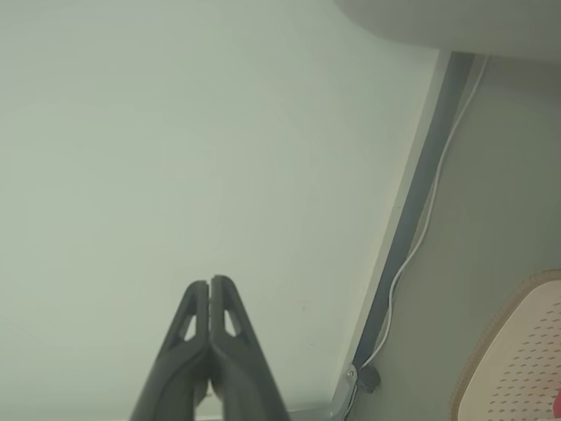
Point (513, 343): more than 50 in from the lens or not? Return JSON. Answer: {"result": false}
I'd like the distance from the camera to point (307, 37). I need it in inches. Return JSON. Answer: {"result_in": 26.9}
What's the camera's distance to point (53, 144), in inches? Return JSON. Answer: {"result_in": 24.3}
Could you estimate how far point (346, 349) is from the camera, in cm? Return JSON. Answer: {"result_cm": 104.1}
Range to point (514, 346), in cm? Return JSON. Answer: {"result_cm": 49.3}
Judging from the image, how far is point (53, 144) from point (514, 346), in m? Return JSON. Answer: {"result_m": 0.747}
